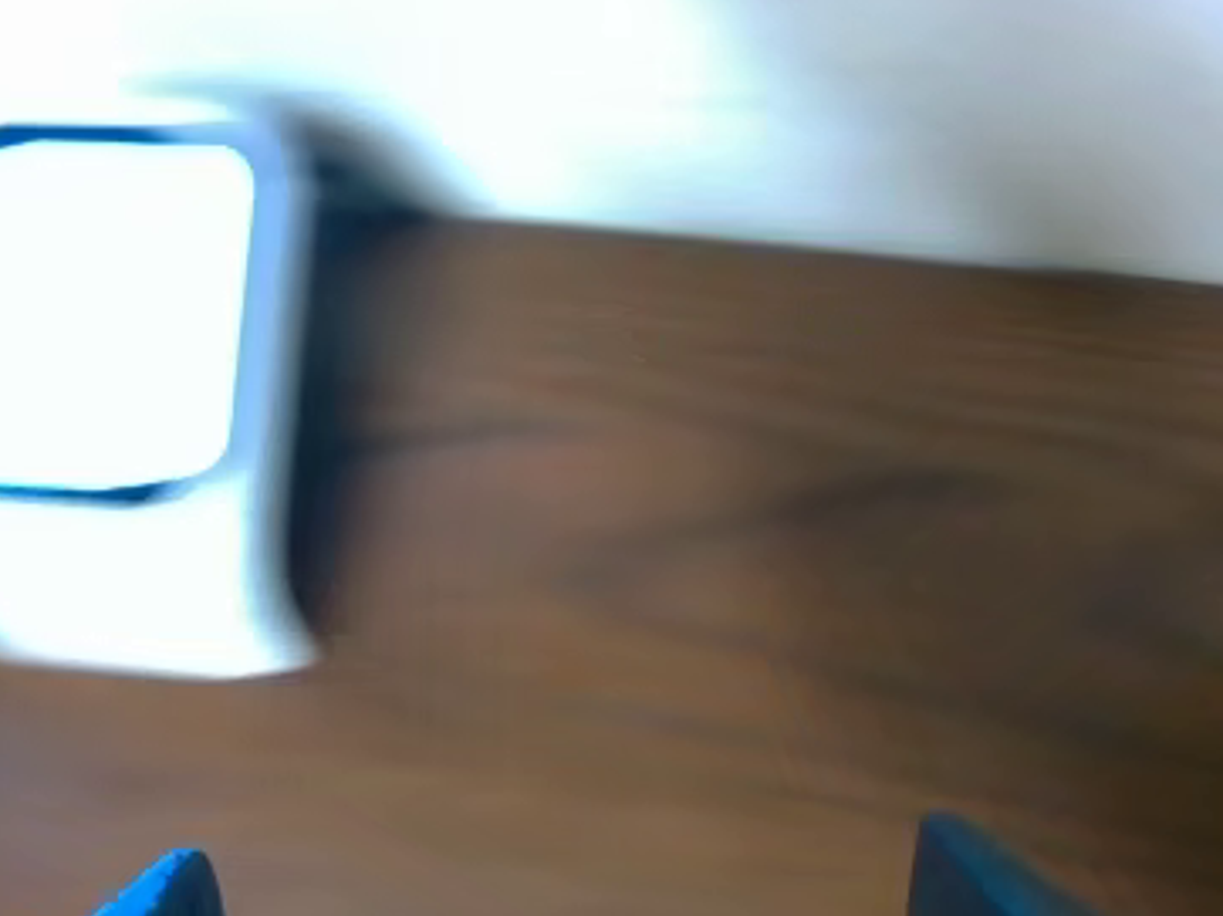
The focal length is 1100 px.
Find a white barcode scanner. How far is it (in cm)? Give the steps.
Pixel: (82, 238)
Edges: (75, 110), (79, 664)
Size in pixels = sqrt((79 - 75)**2 + (664 - 110)**2) = 554 px
Real size ~ 13.7 cm
Depth = focal length * real size / size in pixels = 1100 * 13.7 / 554 = 27.2 cm
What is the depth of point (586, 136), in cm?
28.9
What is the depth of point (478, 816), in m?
0.271
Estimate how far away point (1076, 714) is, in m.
0.268
